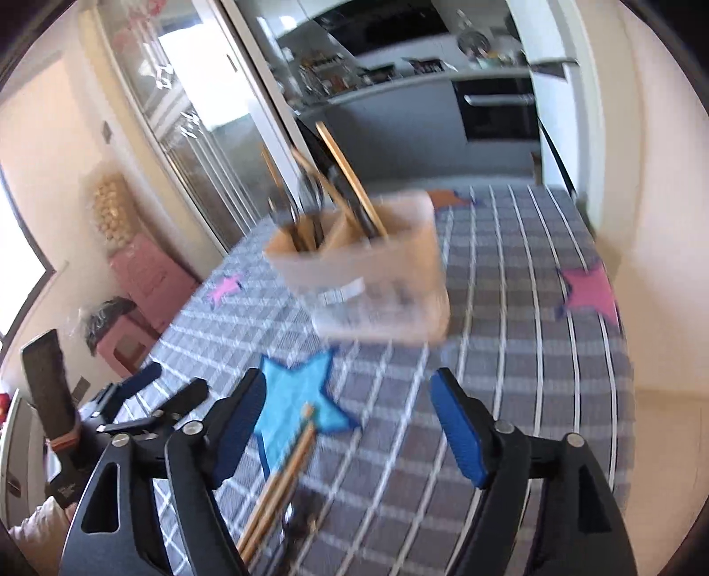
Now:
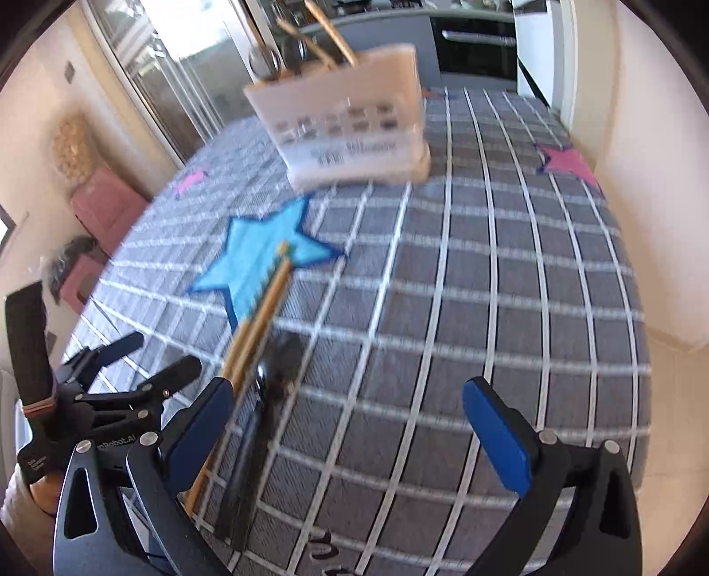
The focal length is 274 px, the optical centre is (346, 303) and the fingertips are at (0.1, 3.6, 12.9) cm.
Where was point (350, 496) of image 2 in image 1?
out of view
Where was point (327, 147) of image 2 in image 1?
[347, 313]
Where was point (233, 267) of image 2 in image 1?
[266, 415]
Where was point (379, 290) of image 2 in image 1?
[385, 467]
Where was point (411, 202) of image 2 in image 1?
[425, 374]
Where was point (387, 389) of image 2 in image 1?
[381, 543]
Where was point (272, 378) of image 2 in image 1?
[297, 517]
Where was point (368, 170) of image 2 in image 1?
[387, 332]
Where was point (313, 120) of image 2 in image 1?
[332, 291]
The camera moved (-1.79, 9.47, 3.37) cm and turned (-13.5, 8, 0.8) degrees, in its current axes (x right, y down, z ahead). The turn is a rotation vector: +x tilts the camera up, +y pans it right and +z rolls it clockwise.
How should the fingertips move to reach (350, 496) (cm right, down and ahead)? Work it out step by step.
Same point in image 1: out of view, so can't triangulate
Estimated depth: about 12.7 cm
Right of the camera: about 0.2 cm
Down from the camera: about 11.0 cm
From the fingertips = (right, down, depth) - fingertips = (0.2, 11.0, 12.7) - (0.1, 3.6, 12.9) = (0.1, 7.4, -0.2) cm
Is that point where the fingertips would close? no
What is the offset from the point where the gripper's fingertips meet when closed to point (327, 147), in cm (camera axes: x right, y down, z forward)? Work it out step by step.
Same point in image 1: (347, 313)
Lens distortion: too large to triangulate
Estimated depth: about 22.7 cm
Right of the camera: about -1.8 cm
Down from the camera: about -14.6 cm
From the fingertips = (right, down, depth) - fingertips = (-1.8, -14.6, 22.7) - (0.1, 3.6, 12.9) = (-1.9, -18.2, 9.8) cm
Is that point where the fingertips would close? no
